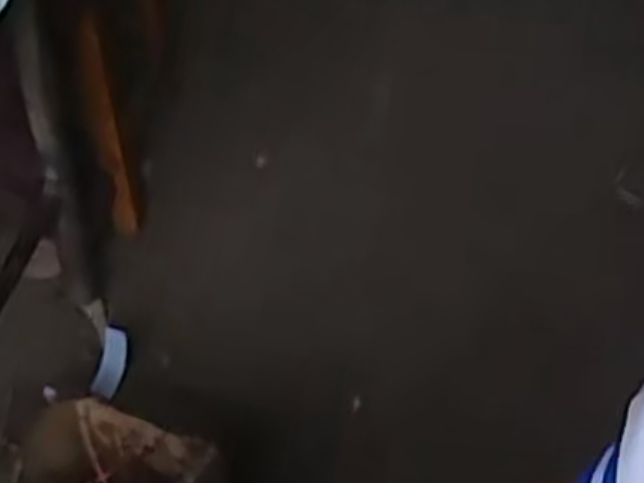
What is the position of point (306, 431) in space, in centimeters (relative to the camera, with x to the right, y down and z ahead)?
(-2.9, 34.7, 193.7)

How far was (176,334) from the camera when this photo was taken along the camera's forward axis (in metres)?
1.872

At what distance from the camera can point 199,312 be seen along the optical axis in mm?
1824

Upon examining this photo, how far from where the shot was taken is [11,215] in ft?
4.850

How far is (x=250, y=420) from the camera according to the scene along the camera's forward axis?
1823mm

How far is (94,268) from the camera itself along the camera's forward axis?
162.0 cm

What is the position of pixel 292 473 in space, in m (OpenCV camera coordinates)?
(-0.054, 0.428, 1.956)

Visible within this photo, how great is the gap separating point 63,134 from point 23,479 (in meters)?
0.589

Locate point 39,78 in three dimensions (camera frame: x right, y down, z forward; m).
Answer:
(-0.356, -0.205, 1.342)

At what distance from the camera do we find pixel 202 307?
182.6 centimetres

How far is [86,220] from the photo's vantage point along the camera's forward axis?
155.9 centimetres

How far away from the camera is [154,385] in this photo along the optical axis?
59.87 inches

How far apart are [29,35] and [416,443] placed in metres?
1.021

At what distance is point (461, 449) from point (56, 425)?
1042mm

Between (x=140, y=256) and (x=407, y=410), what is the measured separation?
0.551m

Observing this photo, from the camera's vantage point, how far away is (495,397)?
1.840 meters
